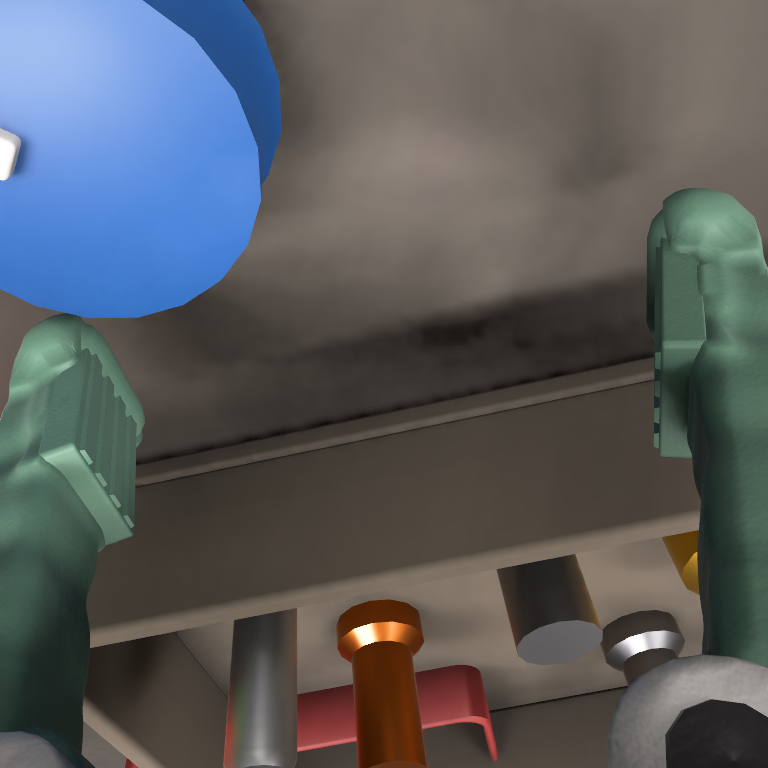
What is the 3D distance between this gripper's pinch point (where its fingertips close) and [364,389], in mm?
47

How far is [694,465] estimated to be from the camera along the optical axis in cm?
9.4

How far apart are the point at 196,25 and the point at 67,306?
49mm

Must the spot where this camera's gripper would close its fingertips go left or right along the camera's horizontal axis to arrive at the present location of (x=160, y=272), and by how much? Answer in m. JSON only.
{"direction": "left", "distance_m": 0.033}

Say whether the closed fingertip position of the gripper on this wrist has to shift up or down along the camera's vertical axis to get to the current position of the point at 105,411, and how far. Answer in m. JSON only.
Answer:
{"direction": "down", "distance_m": 0.018}

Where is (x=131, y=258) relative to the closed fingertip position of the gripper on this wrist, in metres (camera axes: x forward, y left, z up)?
(-0.029, 0.036, 0.006)

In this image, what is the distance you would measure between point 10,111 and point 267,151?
0.05 m

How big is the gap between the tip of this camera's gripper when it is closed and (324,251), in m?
0.03

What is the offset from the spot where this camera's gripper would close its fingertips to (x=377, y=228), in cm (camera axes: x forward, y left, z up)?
(1.5, -0.1, 2.1)

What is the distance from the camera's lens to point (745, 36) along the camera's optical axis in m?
0.13

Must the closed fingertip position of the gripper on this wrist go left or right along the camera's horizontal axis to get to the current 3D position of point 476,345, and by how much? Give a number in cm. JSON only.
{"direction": "right", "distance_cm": 2.5}

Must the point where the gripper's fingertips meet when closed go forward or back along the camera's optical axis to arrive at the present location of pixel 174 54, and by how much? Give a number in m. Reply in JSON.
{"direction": "back", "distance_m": 0.045}

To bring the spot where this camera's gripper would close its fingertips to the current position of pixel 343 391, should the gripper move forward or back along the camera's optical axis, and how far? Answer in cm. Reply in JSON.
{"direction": "forward", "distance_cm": 4.5}

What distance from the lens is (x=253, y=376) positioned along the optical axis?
174 millimetres

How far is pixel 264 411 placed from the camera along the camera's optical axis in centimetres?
18.2

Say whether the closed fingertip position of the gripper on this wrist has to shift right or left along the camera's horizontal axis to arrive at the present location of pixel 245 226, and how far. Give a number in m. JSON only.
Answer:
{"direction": "left", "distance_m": 0.019}

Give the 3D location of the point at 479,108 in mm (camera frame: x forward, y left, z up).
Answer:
(135, -18, 53)

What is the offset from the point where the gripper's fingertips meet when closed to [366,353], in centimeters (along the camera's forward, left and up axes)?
(3.7, 0.2, -0.5)

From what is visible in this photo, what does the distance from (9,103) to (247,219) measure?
0.03m

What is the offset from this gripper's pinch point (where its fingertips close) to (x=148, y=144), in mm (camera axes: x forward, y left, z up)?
(-40, 30, 20)
